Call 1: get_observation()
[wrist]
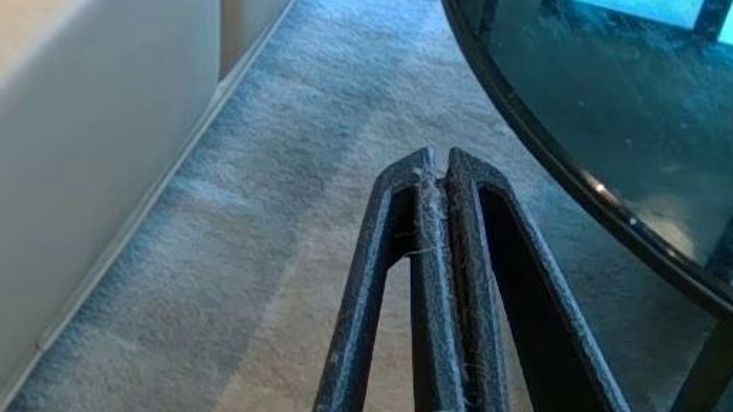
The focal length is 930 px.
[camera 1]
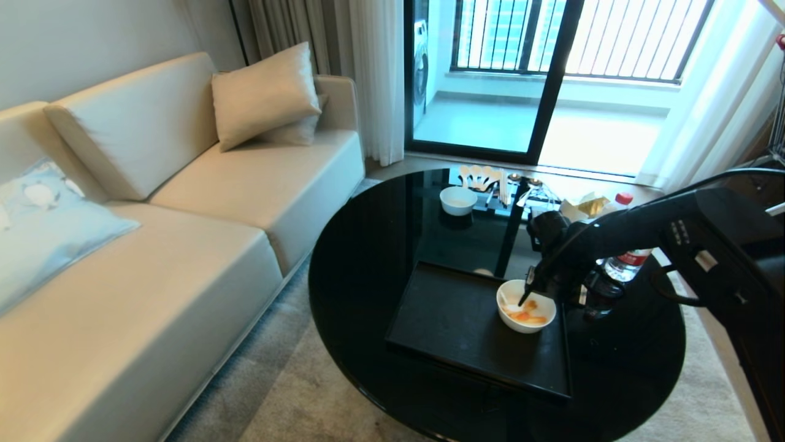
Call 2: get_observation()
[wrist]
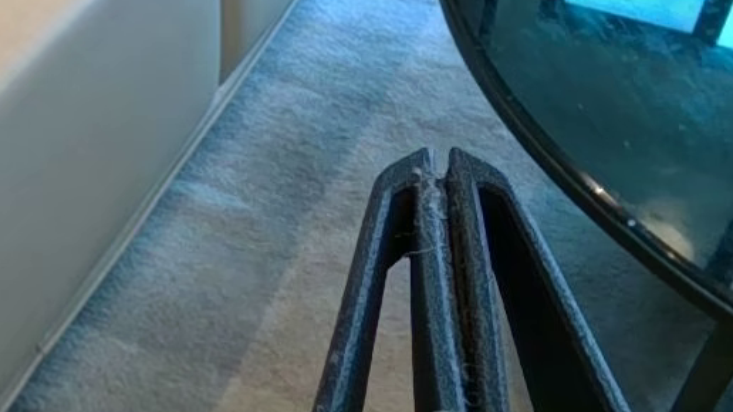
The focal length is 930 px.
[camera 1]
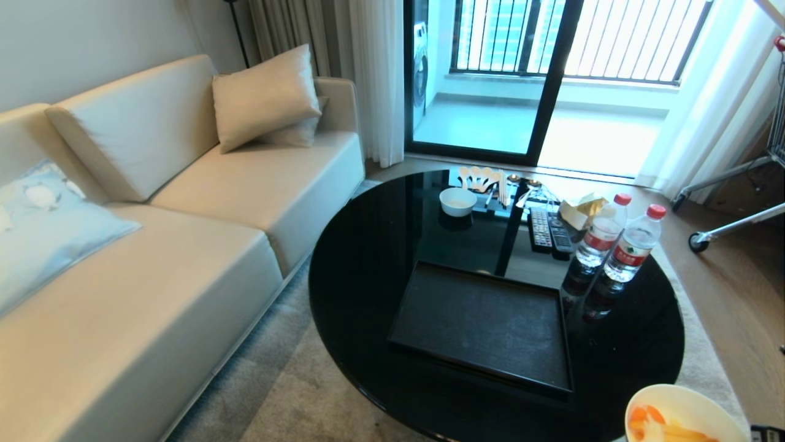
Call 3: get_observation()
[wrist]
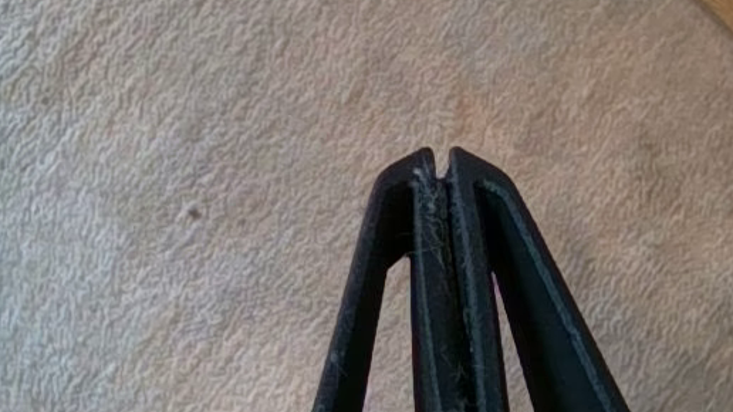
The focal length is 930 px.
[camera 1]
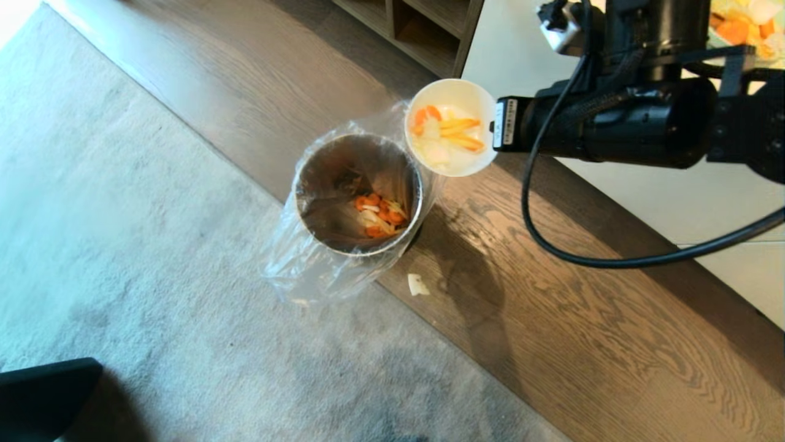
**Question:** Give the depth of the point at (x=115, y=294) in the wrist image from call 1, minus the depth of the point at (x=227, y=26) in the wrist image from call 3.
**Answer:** 41.5cm.

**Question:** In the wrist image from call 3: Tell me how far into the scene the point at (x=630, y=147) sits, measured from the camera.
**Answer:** 62.8cm.

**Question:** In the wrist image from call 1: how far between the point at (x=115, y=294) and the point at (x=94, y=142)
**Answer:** 30.4cm.

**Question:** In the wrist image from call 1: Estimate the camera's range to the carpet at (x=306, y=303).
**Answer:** 104.5cm.

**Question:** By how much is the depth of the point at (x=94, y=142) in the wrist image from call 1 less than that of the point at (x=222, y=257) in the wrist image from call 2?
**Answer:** 31.2cm.

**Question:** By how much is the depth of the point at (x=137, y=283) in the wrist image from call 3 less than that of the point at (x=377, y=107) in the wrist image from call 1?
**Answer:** 66.6cm.

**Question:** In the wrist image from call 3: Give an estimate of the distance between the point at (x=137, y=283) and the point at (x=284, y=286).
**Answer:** 9.9cm.

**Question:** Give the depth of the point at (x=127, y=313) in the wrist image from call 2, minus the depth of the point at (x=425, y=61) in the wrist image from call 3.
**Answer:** 39.7cm.

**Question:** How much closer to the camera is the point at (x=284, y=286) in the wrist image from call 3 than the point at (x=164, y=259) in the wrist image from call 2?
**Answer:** 45.7cm.

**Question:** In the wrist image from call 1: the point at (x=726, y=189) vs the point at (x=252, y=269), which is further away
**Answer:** The point at (x=252, y=269).

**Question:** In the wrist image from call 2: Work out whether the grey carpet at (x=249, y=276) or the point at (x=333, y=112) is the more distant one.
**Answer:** The point at (x=333, y=112).

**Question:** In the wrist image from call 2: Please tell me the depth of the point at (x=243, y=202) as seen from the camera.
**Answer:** 115.4cm.

